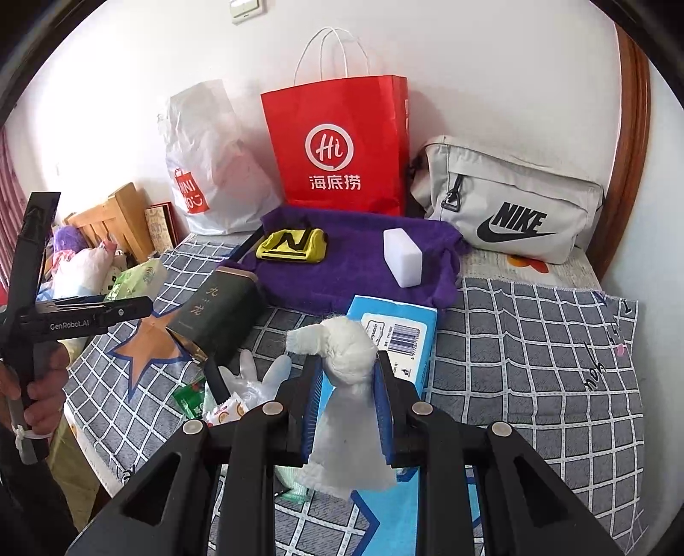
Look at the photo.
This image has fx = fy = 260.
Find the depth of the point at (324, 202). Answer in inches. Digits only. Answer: 18.4
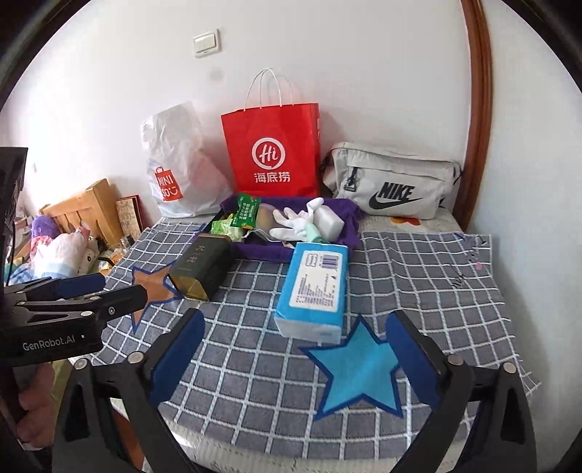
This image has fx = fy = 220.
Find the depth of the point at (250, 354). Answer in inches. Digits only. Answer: 11.5
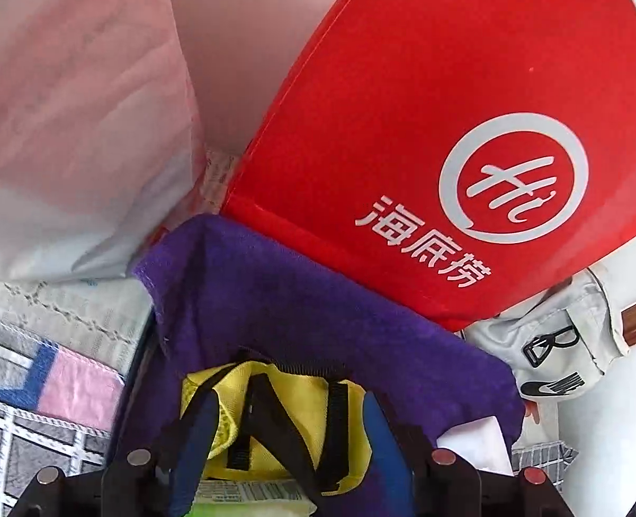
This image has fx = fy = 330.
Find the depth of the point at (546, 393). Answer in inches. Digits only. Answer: 12.3
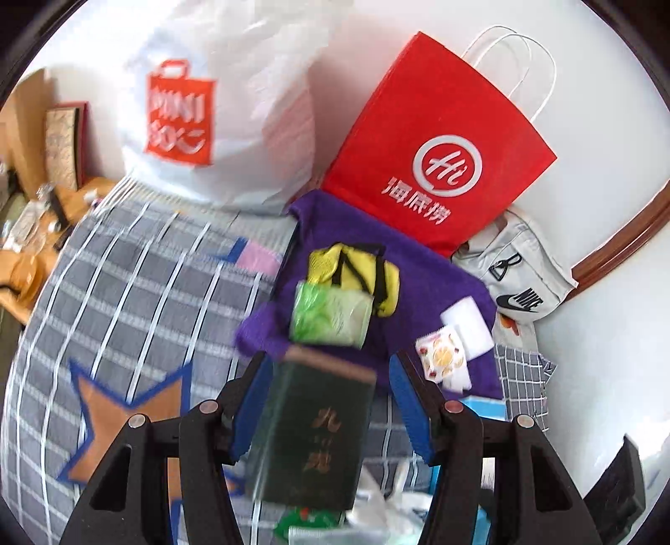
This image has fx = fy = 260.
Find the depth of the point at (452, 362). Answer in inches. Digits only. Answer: 11.8
